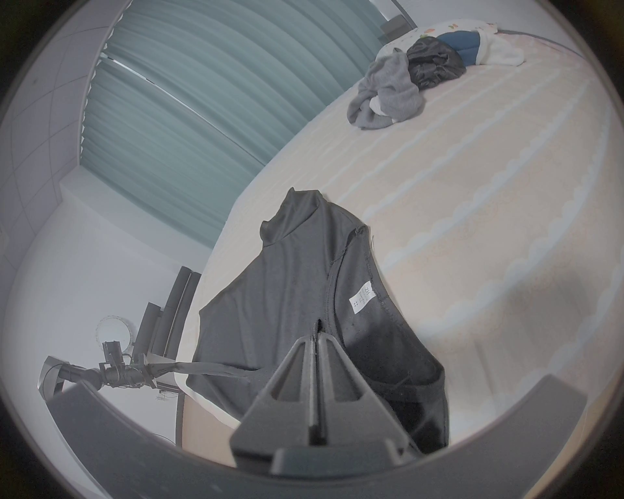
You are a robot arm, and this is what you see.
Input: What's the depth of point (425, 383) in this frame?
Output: 3.4 in
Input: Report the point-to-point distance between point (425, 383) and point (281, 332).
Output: 7.3 in
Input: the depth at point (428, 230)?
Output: 5.9 in
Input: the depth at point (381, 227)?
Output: 7.6 in
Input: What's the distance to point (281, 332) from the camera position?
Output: 8.7 in
